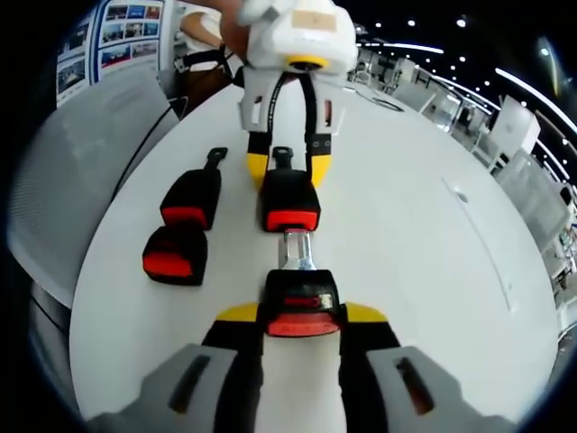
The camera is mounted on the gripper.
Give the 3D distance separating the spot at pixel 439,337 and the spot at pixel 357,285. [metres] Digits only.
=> 0.107
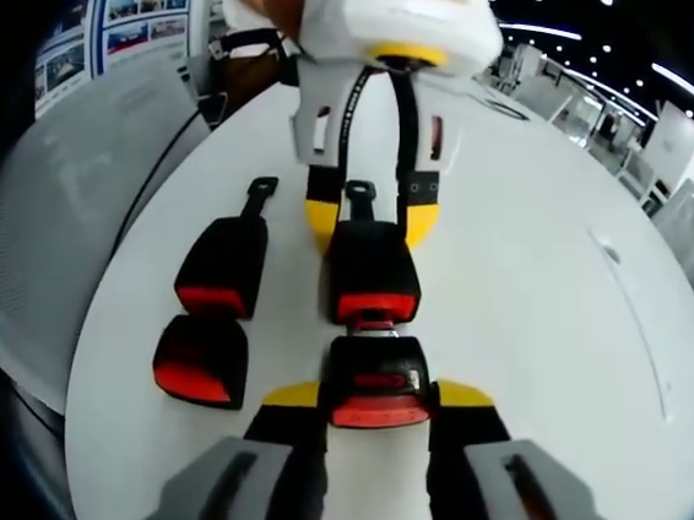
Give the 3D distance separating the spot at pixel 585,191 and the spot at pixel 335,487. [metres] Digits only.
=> 0.610
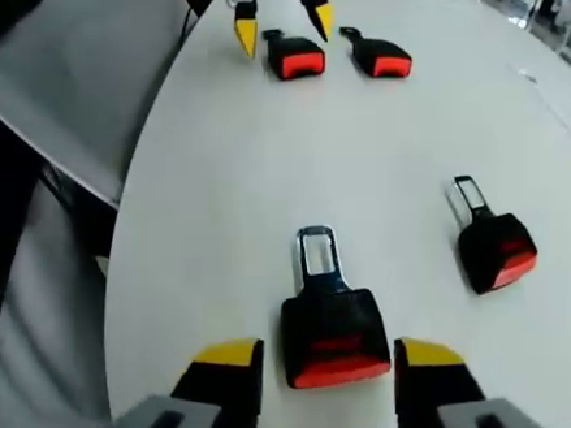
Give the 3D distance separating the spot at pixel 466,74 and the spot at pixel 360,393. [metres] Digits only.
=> 0.398
